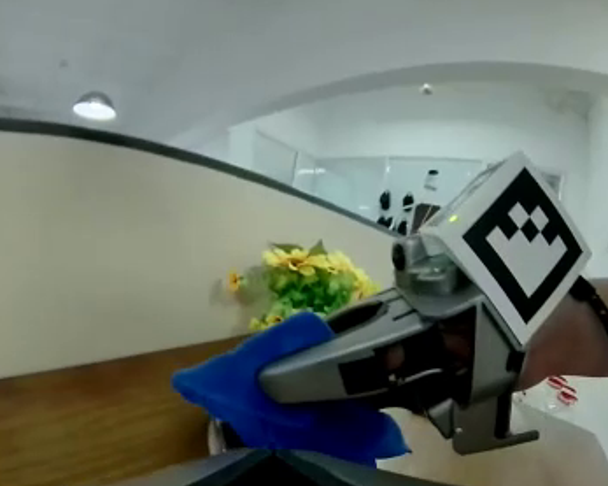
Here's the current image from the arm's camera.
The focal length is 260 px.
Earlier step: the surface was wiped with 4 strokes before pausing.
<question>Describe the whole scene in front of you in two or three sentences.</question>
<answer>A grey gripper with a black-and-white marker mounted on it is handling a blue cloth near a wooden surface. Behind it are yellow flowers with green leaves, next to a plain pale panel. Further back is a bright white room with a lamp on the ceiling.</answer>
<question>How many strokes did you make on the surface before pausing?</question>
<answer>4 strokes</answer>
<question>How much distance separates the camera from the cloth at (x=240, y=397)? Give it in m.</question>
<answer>The cloth at (x=240, y=397) lies at roughly 0.144 metres from the camera.</answer>
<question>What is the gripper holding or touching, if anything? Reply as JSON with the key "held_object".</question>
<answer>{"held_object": "blue cloth"}</answer>
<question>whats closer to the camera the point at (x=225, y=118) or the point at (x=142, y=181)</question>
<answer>From the camera's viewpoint, the closer of the point at (x=225, y=118) and the point at (x=142, y=181) is the point at (x=142, y=181).</answer>
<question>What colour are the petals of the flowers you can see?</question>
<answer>The petals are yellow.</answer>
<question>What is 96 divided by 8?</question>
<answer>It's 12</answer>
